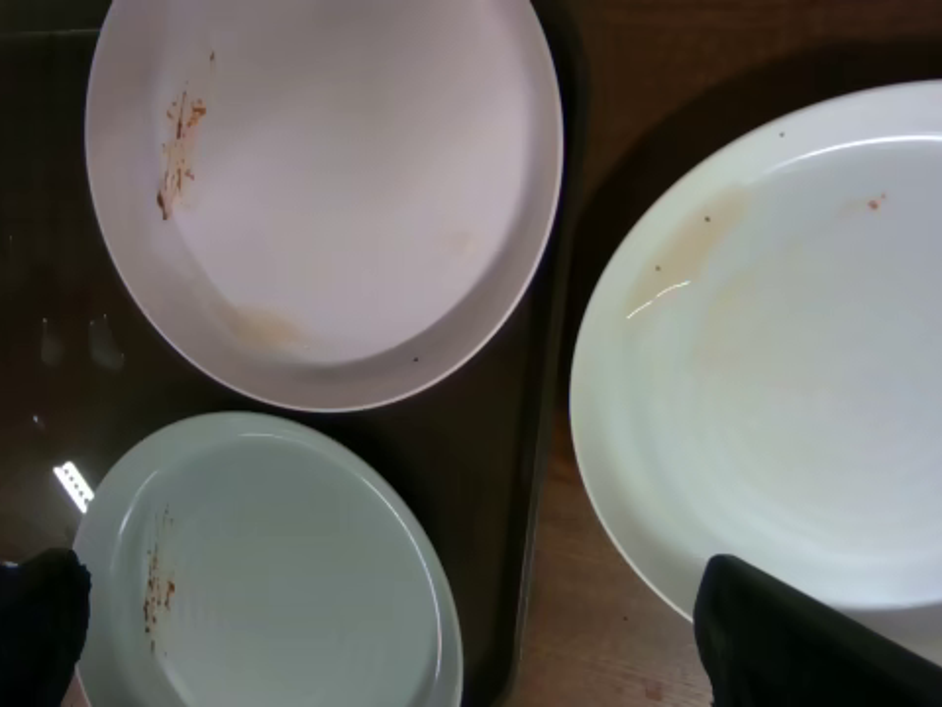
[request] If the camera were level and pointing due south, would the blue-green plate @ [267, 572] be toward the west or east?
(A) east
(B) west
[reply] (A)
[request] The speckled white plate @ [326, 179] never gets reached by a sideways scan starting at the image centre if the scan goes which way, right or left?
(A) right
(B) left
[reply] (A)
